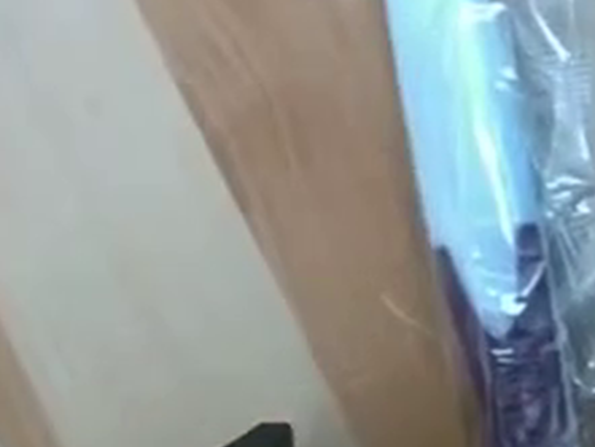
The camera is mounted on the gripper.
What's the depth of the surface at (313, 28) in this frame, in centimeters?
11.6cm

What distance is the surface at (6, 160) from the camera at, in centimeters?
12.2cm

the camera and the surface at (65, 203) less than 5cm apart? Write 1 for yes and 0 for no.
0

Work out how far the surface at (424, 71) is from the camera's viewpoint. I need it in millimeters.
109mm

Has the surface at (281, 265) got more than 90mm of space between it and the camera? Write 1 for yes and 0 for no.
1

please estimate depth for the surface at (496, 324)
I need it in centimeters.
10.3cm

